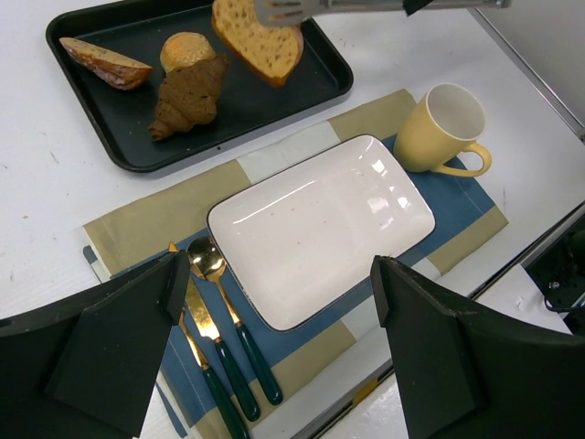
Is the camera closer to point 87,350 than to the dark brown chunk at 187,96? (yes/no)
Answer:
yes
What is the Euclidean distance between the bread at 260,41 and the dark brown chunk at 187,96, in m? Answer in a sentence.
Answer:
In the real scene, the bread at 260,41 and the dark brown chunk at 187,96 are separated by 0.105 m, point to point.
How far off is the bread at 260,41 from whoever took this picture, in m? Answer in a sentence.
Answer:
The bread at 260,41 lies at roughly 0.409 m from the camera.
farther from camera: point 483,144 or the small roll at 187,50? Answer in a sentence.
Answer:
Looking at point 483,144 and the small roll at 187,50, the one further back is point 483,144.
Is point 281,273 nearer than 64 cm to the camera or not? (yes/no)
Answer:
yes
